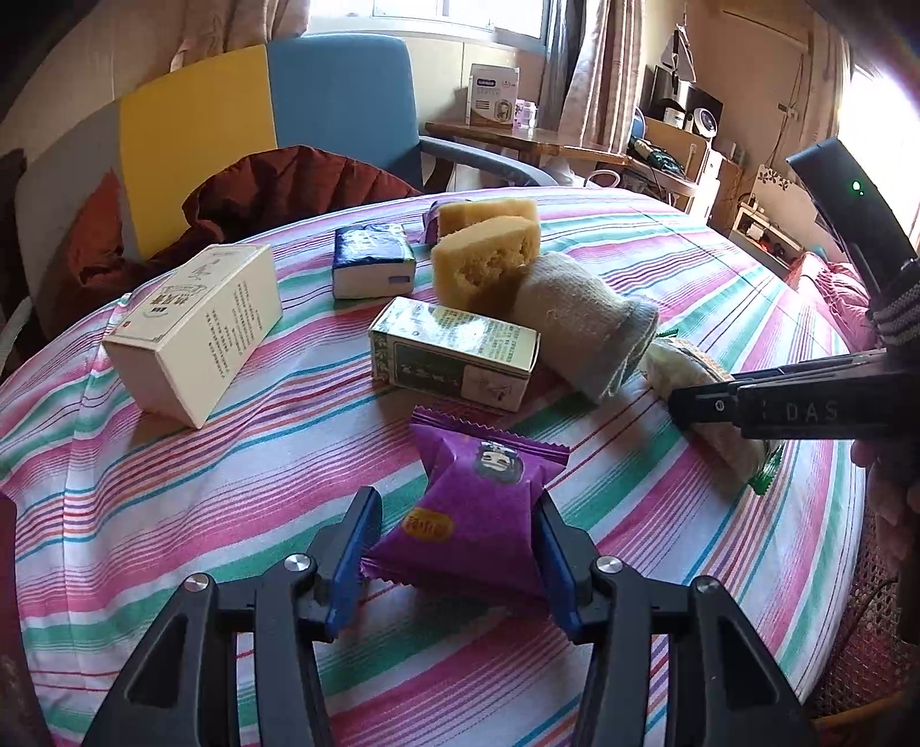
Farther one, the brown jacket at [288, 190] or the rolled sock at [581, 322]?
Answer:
That would be the brown jacket.
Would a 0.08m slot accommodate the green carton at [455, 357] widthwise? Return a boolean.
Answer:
true
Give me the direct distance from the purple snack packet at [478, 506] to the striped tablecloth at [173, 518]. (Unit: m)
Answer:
Around 0.126m, point to point.
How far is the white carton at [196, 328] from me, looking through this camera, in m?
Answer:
It's about 0.122m away.
